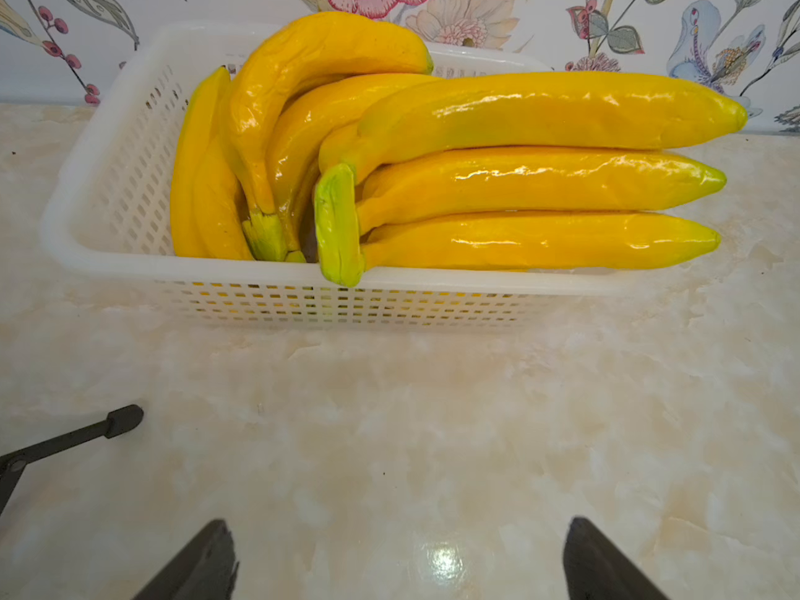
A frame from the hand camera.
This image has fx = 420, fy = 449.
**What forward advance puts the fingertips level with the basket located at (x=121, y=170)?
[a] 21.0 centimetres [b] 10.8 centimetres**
a

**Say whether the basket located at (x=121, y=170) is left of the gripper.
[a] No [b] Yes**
b

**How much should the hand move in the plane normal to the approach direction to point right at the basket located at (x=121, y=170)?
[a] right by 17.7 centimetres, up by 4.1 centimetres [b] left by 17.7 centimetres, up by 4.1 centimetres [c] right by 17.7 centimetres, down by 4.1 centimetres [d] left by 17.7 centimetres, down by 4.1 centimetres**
b

